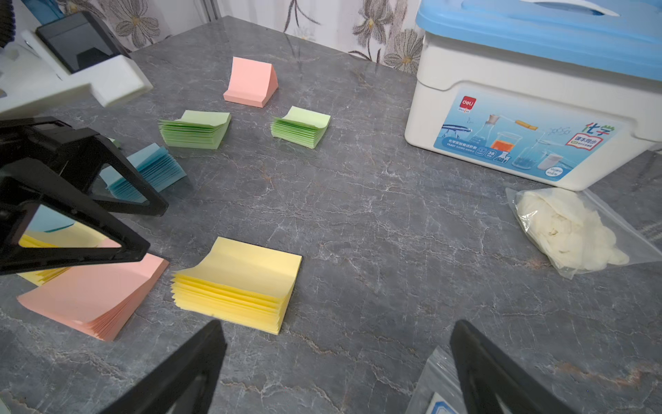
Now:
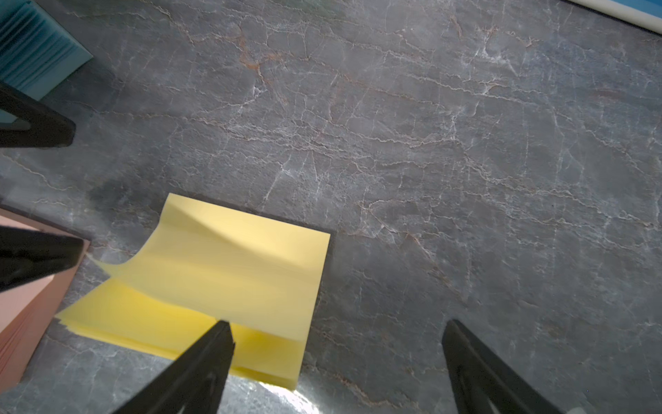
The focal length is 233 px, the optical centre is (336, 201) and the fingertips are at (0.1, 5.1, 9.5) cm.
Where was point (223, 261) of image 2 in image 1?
[242, 270]
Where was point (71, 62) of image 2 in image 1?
[176, 177]
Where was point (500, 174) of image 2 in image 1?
[395, 228]
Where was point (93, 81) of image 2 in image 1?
[184, 185]
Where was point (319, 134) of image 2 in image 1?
[299, 209]
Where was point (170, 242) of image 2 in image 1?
[216, 259]
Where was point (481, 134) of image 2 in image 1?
[384, 209]
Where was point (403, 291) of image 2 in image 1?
[341, 288]
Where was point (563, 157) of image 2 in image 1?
[429, 220]
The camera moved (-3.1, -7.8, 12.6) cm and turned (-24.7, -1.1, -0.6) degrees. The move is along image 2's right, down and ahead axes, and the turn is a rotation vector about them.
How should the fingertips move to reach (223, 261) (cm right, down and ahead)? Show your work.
Same point in image 1: (242, 270)
Lens distortion: small
Corrected for the turn = (242, 270) rotated by (24.7, 1.1, 0.6) degrees = (250, 166)
Parallax in y = 166 - 261 = -95 px
Pixels from centre = 166 - 201 = -35 px
Depth = (focal length * move down - pixels from centre * move ahead) / parallax = (233 * (-7.8) - (-35) * 12.6) / (-95) = (-1817.4 - (-441)) / (-95) = -1376.4 / (-95) = 14.5 cm
Right of the camera: about -7.1 cm
Down from the camera: about 3.5 cm
Offset = (right, down, depth) - fingertips = (-7.1, 3.5, 14.5) - (0.1, 5.1, 9.5) = (-7.2, -1.6, 5.0) cm
Between the fingers? no
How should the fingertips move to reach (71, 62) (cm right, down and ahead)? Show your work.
Same point in image 1: (176, 177)
Lens distortion: small
Corrected for the turn = (176, 177) rotated by (24.7, 1.1, 0.6) degrees = (159, 62)
Parallax in x = 159 - 71 = 88 px
Pixels from centre = 159 - 336 = -177 px
Depth = (focal length * move right - pixels from centre * move ahead) / parallax = (233 * (-3.1) - (-177) * 12.6) / 88 = (-722.3 - (-2230.2)) / 88 = 1507.9 / 88 = 17.1 cm
Right of the camera: about -19.6 cm
Down from the camera: about -9.4 cm
Offset = (right, down, depth) - fingertips = (-19.6, -9.4, 17.1) - (0.1, 5.1, 9.5) = (-19.7, -14.5, 7.6) cm
Between the fingers? no
